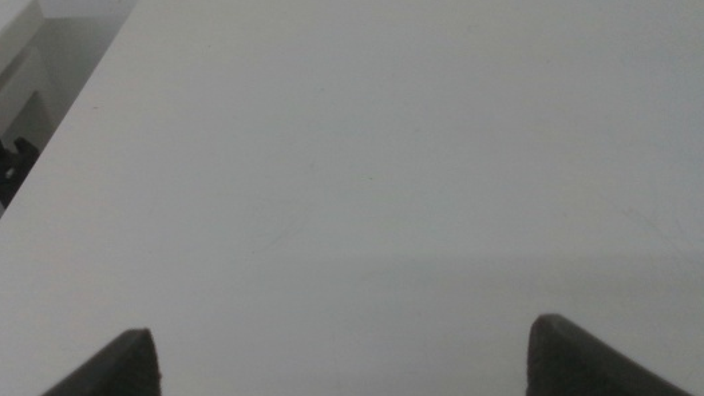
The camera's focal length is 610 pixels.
Question: Depth to point (115, 151), please. Answer in centimeters.
Answer: 38.2 cm

Question: Depth estimate for point (675, 91), please. Answer in centimeters.
Answer: 40.8 cm

Question: Is point (329, 300) nearer to the point the photo was taken from than point (644, 47)? (yes/no)
Answer: yes

